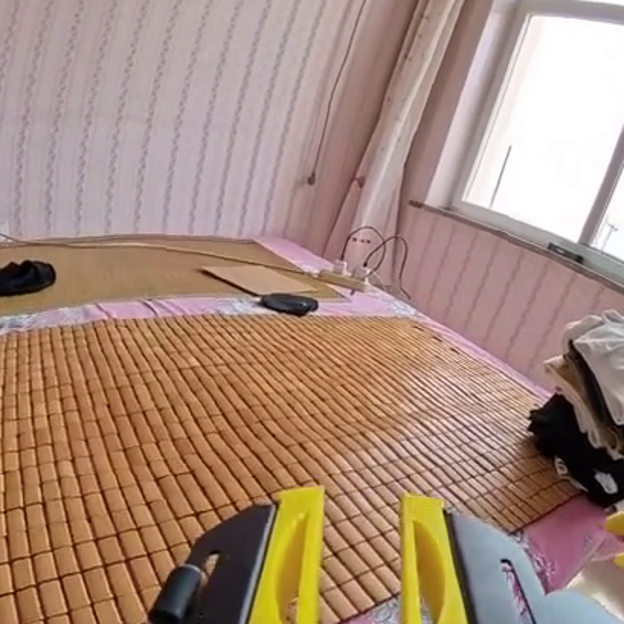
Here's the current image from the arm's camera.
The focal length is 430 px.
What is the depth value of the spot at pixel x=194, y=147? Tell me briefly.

Roughly 2.06 metres from the viewpoint.

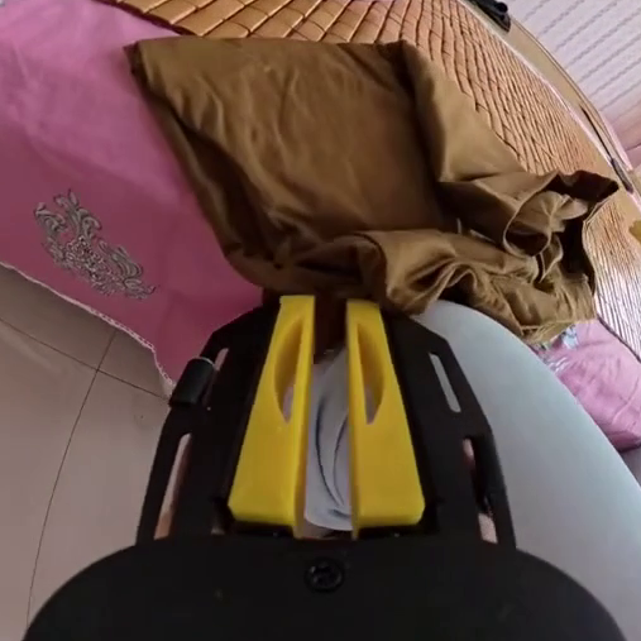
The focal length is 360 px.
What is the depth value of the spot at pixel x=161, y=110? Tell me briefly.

Roughly 0.15 metres from the viewpoint.

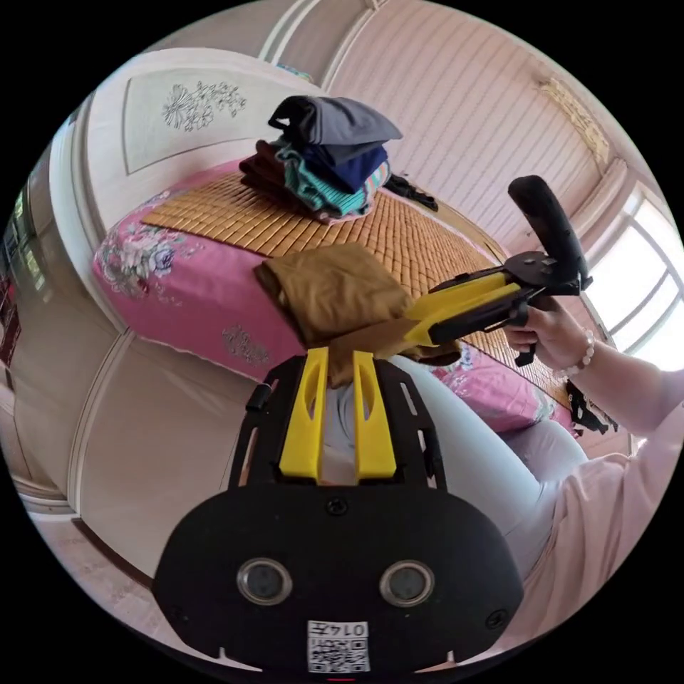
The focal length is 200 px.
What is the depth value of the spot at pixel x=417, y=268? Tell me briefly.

Roughly 0.42 metres from the viewpoint.

